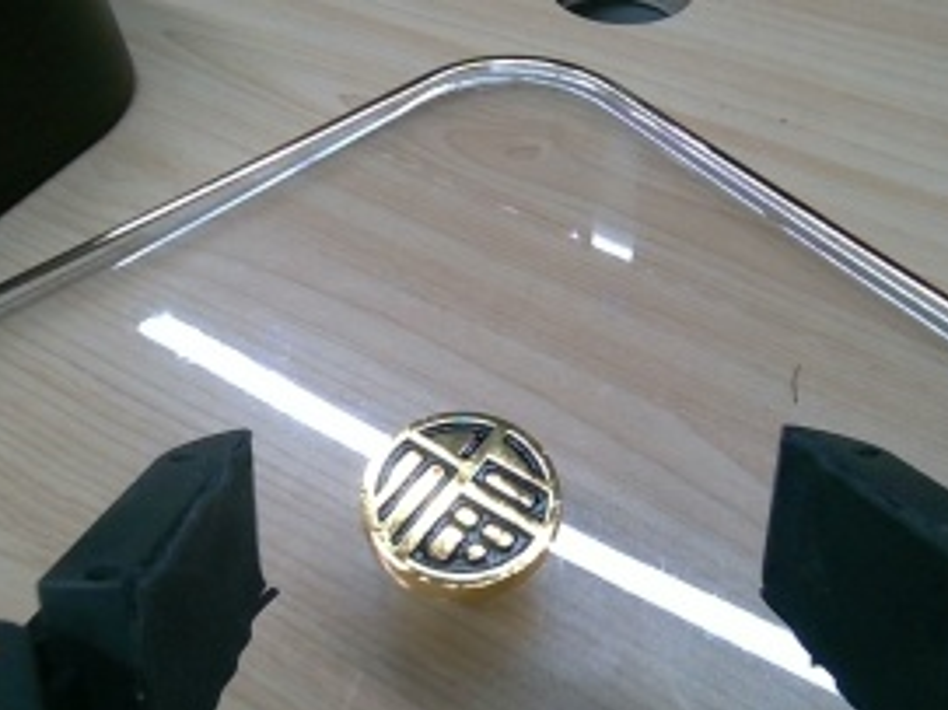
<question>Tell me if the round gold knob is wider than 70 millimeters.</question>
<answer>No</answer>
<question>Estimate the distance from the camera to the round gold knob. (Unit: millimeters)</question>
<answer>Maybe 124 millimeters.</answer>
